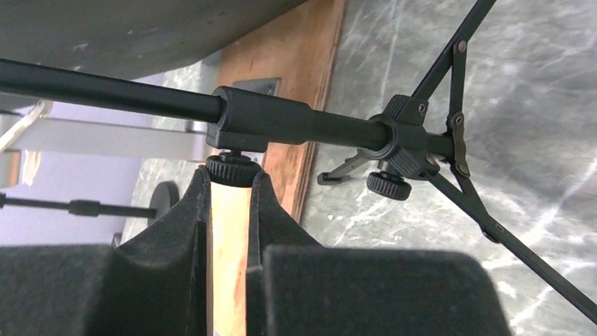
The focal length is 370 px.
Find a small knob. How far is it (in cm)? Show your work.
Location: (387, 185)
Opposite edges: (367, 179), (409, 191)
Span in pixels = sqrt((409 - 367)^2 + (191 - 179)^2) = 44 px
True span ≈ 2.1 cm
Depth = focal length * true span / span in pixels = 370 * 2.1 / 44 = 17.7 cm
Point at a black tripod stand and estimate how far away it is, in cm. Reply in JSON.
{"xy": [253, 119], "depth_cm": 14.4}
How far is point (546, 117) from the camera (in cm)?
18.6
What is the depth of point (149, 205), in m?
0.641
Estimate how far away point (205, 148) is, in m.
0.376
